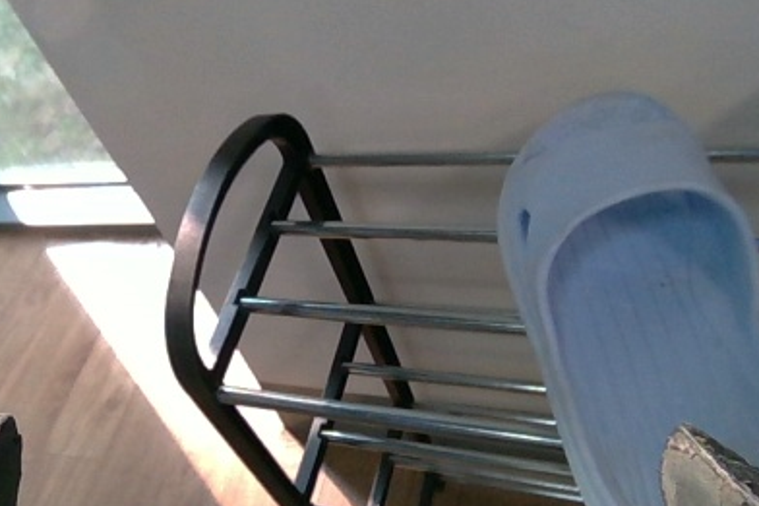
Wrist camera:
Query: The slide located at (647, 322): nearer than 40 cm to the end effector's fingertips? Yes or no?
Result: Yes.
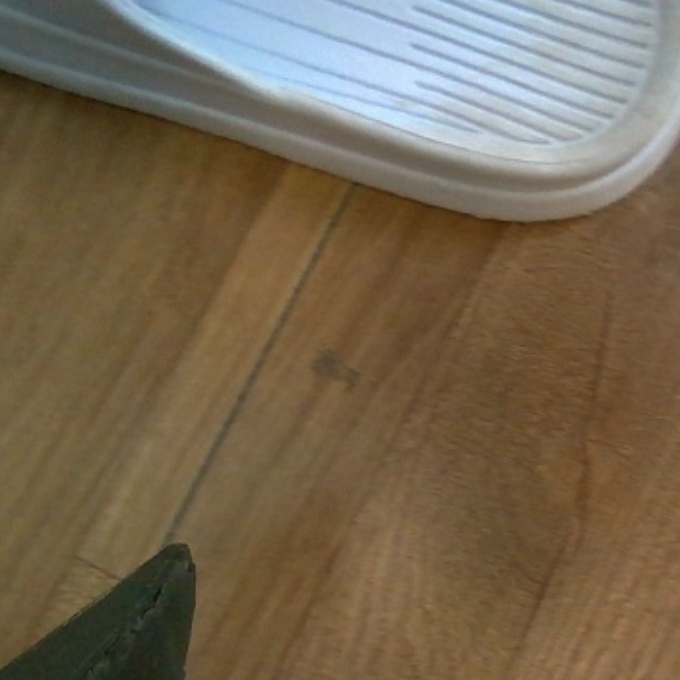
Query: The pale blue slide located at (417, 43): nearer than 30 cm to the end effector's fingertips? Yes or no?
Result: Yes.
